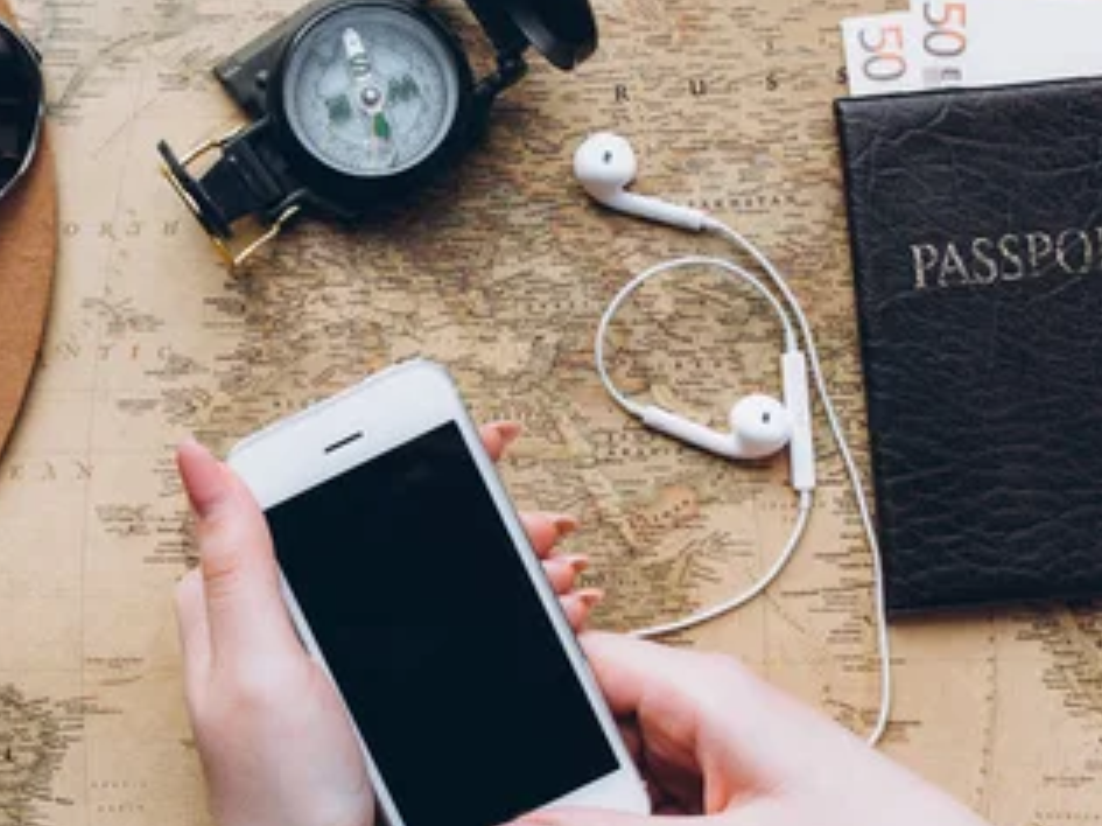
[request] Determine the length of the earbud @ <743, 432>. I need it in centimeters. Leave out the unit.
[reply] 4
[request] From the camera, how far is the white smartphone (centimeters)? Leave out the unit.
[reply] 44
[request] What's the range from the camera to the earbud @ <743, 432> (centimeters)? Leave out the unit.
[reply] 47
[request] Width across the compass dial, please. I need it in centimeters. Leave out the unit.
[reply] 5
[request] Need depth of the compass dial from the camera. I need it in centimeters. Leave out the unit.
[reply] 47
